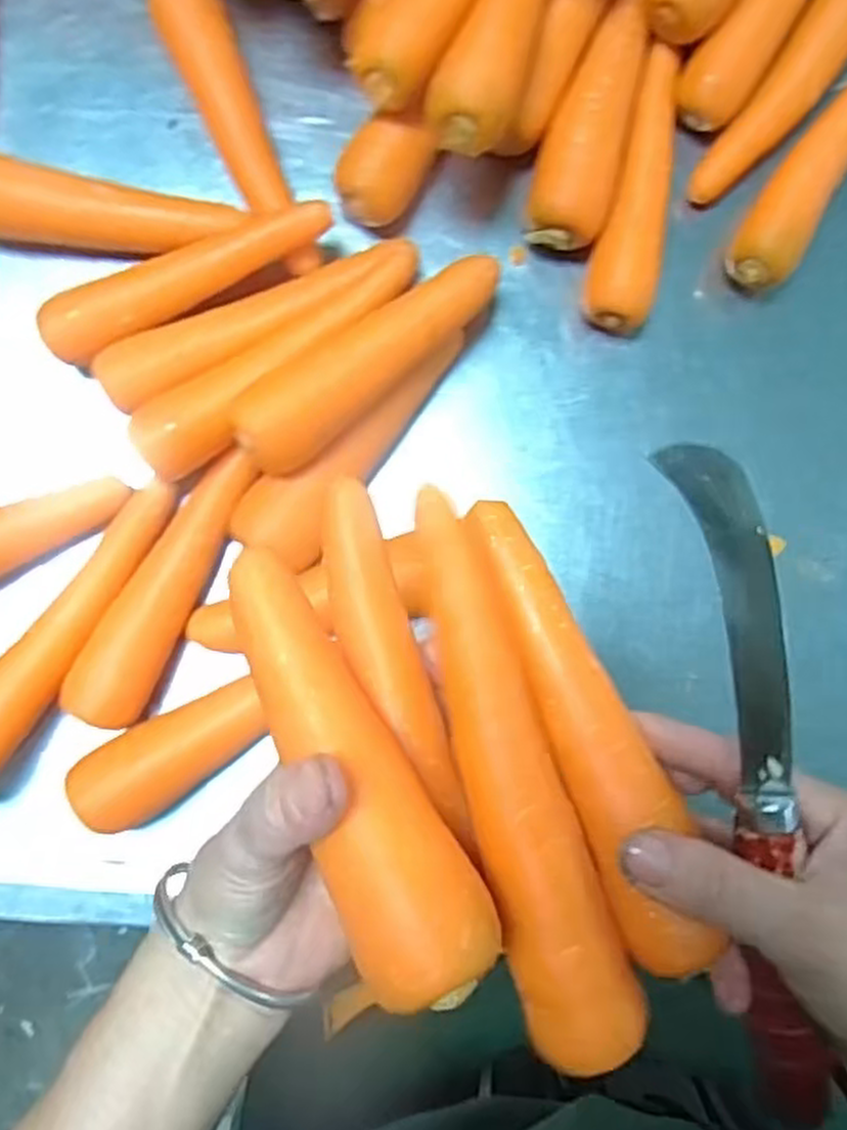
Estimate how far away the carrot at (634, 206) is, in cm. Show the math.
Opposite edges: (676, 52), (606, 332)
True span ≈ 16.8 cm
Span in the image = √((676 − 606)² + (332 − 52)²) = 289 px
Focal length ≈ 810 px
Depth = focal length × true span / span in the image = 810 × 16.8 / 289 = 47.1 cm
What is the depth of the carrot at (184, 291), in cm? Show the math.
Opposite edges: (46, 348), (325, 202)
True span ≈ 17.0 cm
Span in the image = √((325 − 46)² + (348 − 202)²) = 315 px
Depth = focal length × true span / span in the image = 810 × 17.0 / 315 = 43.7 cm
